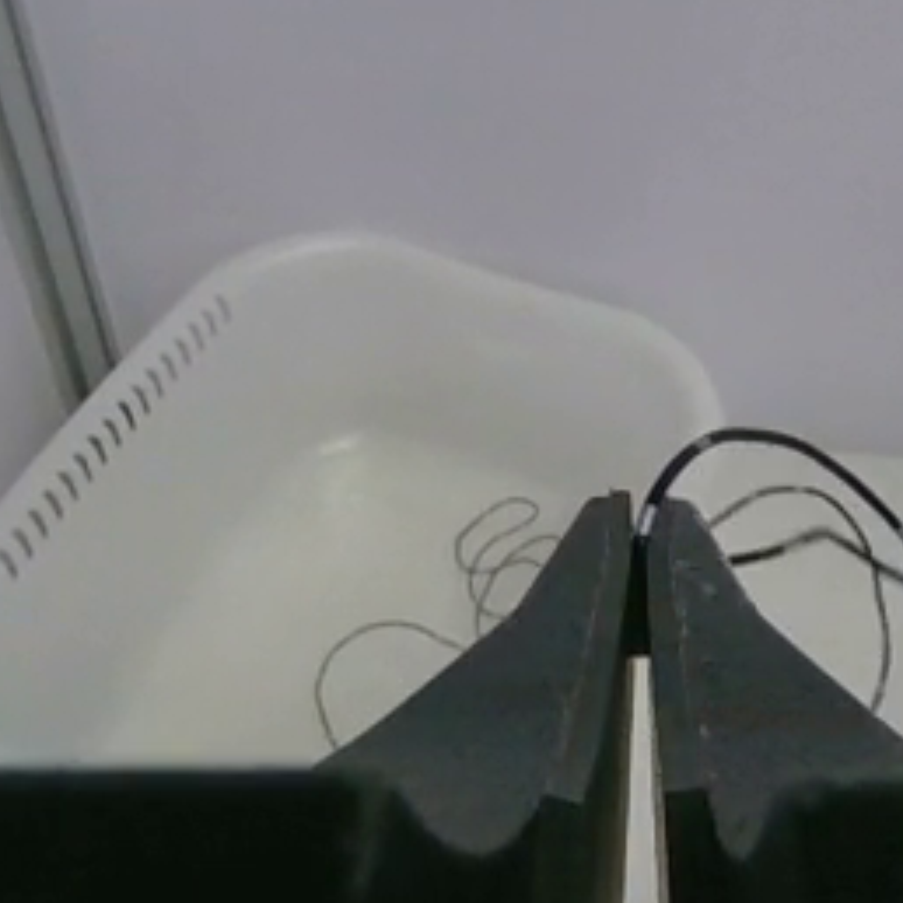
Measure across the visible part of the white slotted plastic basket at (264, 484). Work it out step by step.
Actual size ≈ 20.4 cm
Opposite edges: (147, 338), (385, 618)
Size in the image = √((385 − 147)² + (618 − 338)²) = 367 px
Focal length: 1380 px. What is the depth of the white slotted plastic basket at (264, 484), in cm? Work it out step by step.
Depth = focal length × actual size ÷ size in the image = 1380 × 20.4 ÷ 367 = 76.7 cm
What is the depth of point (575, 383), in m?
0.770
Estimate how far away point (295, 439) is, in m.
0.823
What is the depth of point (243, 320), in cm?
75.1
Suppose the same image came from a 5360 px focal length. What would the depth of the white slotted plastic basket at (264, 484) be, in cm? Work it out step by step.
Depth = focal length × actual size ÷ size in the image = 5360 × 20.4 ÷ 367 = 297.9 cm
